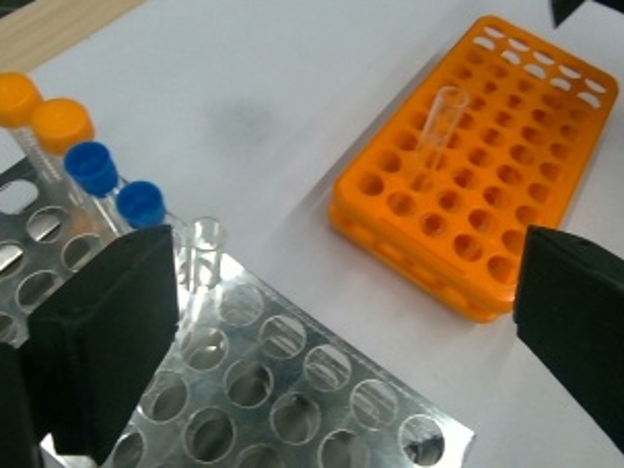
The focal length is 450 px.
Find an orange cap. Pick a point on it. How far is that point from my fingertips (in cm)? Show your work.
Where the fingertips would meet: at (344, 250), depth ≈ 11.4 cm
Orange cap: at (62, 124), depth ≈ 16.8 cm
Ahead = object depth - fingertip depth = 16.8 - 11.4 = 5.4 cm
Right of the fingertips ≈ -10.2 cm
Down from the fingertips ≈ -4.4 cm
Distance = √(ahead² + right² + down²) = √(5.4² + (-10.2)² + (-4.4)²) = 12.4 cm
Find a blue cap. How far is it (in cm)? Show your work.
Position in the image: (141, 211)
Opposite edges: (117, 209), (161, 200)
Span in pixels = √((161 - 117)² + (209 - 200)²) = 45 px
True span ≈ 1.6 cm
Depth = focal length · true span / span in pixels = 450 · 1.6 / 45 = 16.0 cm
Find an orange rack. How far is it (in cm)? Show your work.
Position in the image: (441, 225)
Opposite edges: (394, 116), (565, 211)
Span in pixels = √((565 - 394)² + (211 - 116)²) = 196 px
True span ≈ 12.3 cm
Depth = focal length · true span / span in pixels = 450 · 12.3 / 196 = 28.2 cm
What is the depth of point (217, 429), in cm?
17.1
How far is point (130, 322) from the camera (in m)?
0.077
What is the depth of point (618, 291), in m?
0.069
